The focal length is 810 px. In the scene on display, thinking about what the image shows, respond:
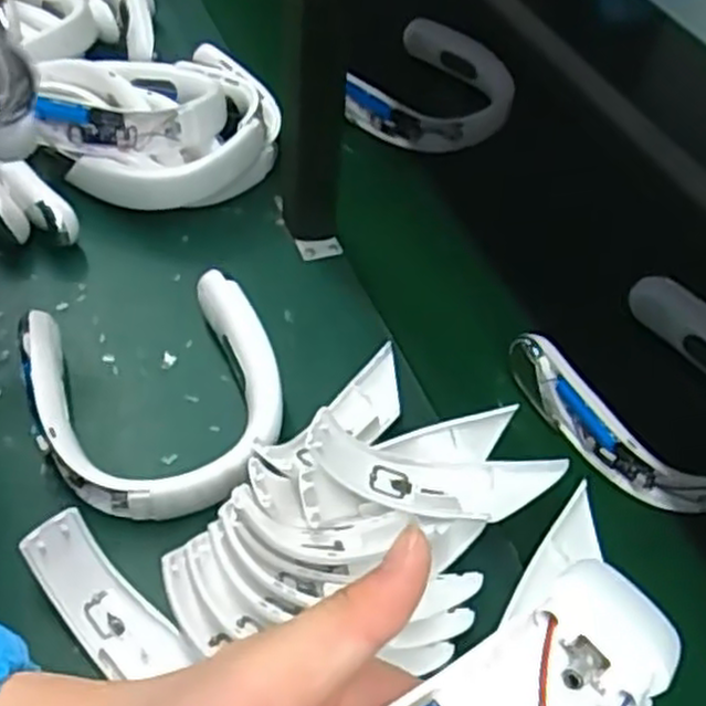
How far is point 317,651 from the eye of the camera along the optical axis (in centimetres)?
19.6

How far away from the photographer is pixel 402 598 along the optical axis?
0.669 ft

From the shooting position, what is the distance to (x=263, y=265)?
786 mm

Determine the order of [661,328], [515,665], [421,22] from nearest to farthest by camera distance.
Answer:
1. [515,665]
2. [661,328]
3. [421,22]

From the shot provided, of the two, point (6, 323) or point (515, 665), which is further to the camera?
point (6, 323)

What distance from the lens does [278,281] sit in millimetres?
775

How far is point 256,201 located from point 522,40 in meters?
0.406

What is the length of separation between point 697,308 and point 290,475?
0.392 meters

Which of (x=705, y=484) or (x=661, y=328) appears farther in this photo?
(x=661, y=328)

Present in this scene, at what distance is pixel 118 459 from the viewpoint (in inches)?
25.10

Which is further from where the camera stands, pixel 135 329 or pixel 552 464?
pixel 135 329

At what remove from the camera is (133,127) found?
76.1 cm

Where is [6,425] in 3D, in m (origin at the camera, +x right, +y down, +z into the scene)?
(-0.275, 0.057, 0.641)

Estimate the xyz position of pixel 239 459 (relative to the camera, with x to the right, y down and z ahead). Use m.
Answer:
(-0.081, 0.075, 0.580)

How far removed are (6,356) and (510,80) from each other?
678mm

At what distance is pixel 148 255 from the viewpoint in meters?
0.784

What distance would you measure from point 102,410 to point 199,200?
253mm

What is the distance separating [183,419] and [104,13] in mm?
590

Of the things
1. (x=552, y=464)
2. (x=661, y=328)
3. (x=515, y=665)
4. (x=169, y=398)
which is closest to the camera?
(x=515, y=665)

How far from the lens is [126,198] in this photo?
79.9 cm

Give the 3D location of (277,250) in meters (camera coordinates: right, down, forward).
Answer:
(-0.075, -0.103, 0.806)

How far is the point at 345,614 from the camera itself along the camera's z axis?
20.2 centimetres

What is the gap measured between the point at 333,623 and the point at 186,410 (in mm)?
491
